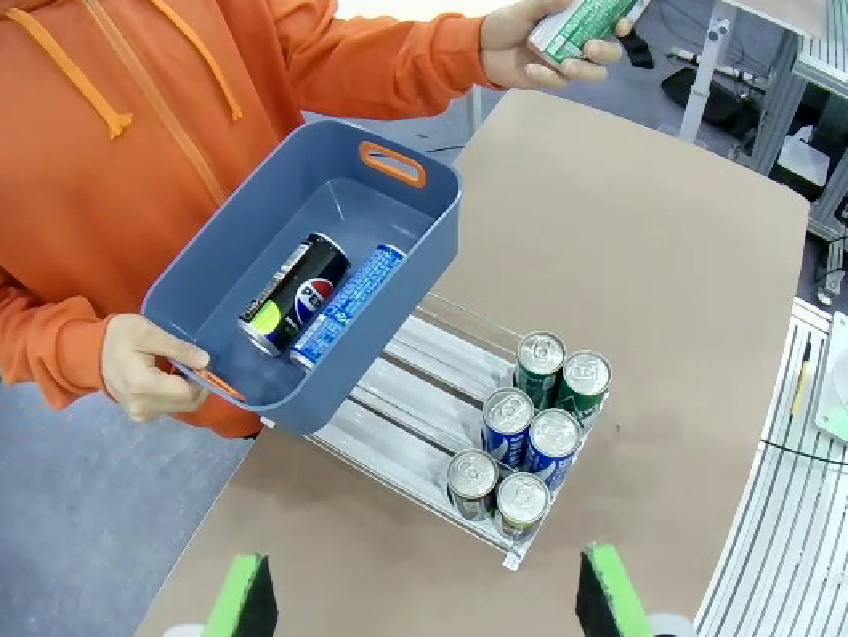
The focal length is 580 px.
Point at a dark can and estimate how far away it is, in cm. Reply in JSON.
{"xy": [308, 276], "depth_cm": 51.3}
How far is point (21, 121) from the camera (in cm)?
39.0
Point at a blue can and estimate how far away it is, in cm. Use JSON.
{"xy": [555, 434], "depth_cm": 56.1}
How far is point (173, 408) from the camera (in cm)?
47.3
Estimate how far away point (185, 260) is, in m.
0.503
